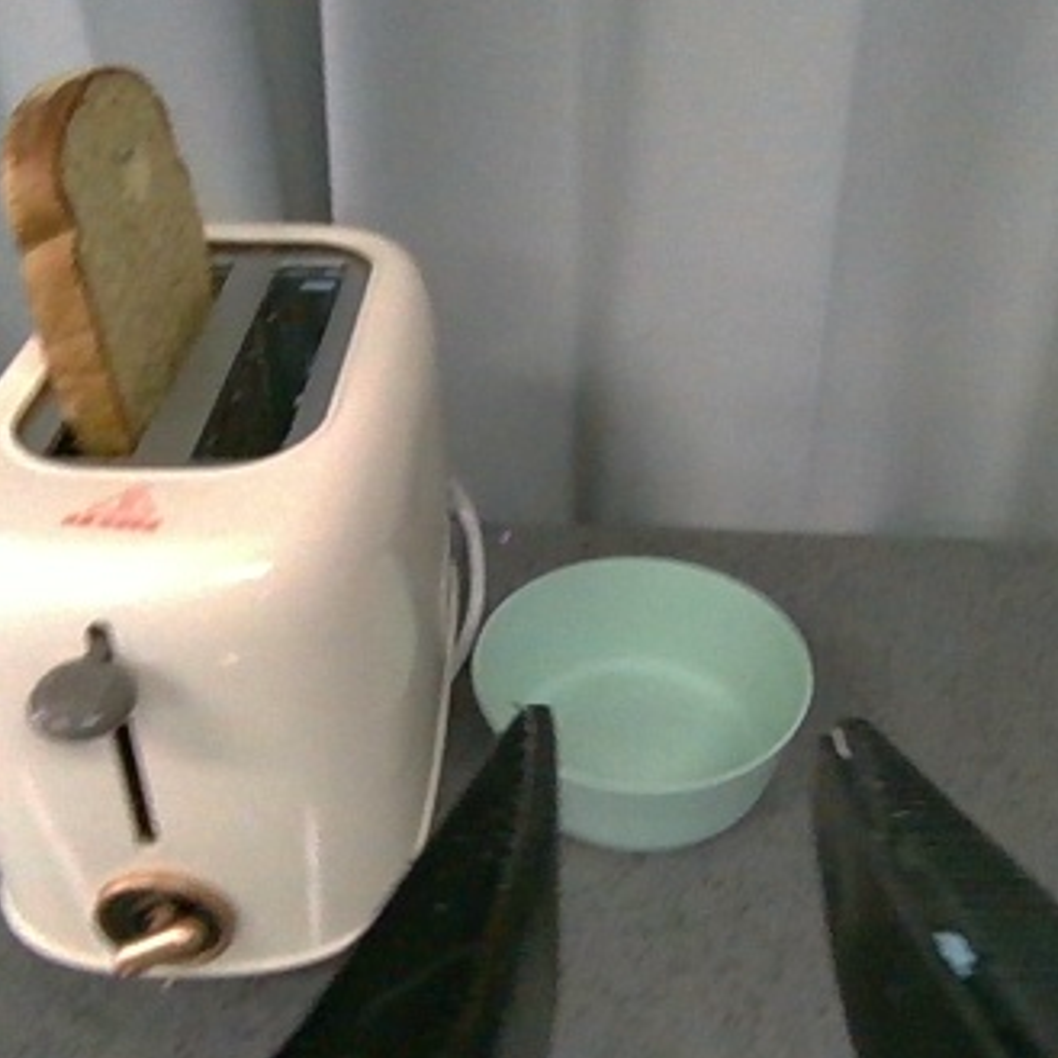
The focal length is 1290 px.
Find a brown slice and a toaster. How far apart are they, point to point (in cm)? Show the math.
Brown slice: pixel (94, 181), depth ≈ 36.0 cm
Toaster: pixel (188, 638), depth ≈ 31.2 cm
Offset in the image plane ≈ 12.9 cm
Depth offset = 36.0 - 31.2 = 4.8 cm
Straight-line distance = sqrt(offset in the image plane^2 + depth offset^2) = sqrt(12.9^2 + 4.8^2) = 13.8 cm
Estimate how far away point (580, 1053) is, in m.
0.379
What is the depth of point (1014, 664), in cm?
54.0
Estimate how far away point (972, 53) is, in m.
0.486
